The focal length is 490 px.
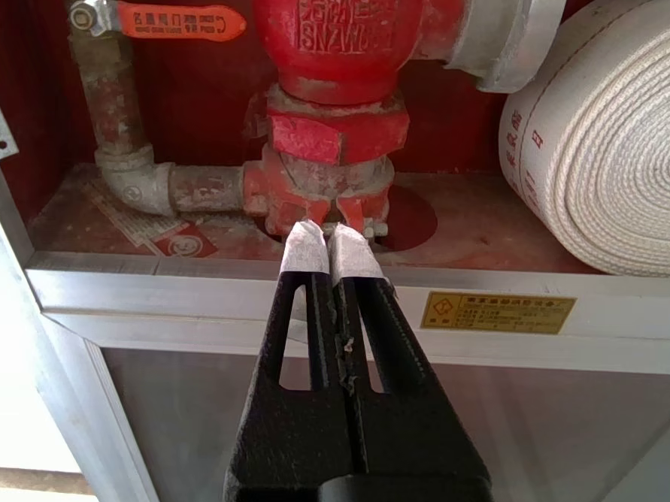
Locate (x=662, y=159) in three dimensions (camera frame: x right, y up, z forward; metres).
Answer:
(0.194, 0.054, 0.314)

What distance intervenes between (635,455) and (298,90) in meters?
0.431

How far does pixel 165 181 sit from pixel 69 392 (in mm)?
205

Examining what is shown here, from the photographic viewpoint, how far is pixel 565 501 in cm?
52.3

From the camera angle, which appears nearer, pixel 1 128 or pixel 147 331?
pixel 1 128

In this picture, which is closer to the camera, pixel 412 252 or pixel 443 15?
pixel 443 15

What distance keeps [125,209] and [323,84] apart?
0.200 metres

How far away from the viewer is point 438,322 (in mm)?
343

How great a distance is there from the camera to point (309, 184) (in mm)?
328

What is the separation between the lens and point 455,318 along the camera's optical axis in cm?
34.0

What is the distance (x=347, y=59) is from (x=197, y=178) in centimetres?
15.0

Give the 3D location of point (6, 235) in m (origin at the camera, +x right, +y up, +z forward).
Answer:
(-0.205, 0.010, 0.290)

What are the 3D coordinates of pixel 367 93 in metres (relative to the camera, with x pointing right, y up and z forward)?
(0.019, 0.092, 0.293)

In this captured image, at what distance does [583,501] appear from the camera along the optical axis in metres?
0.522

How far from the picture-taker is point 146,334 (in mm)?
347

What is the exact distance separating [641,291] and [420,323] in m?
0.139

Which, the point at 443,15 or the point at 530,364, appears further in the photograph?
the point at 530,364

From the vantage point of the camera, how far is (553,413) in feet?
1.370

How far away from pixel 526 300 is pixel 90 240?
306 millimetres

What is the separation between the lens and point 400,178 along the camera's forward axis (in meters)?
0.445

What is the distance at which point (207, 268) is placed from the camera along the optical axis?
322 mm
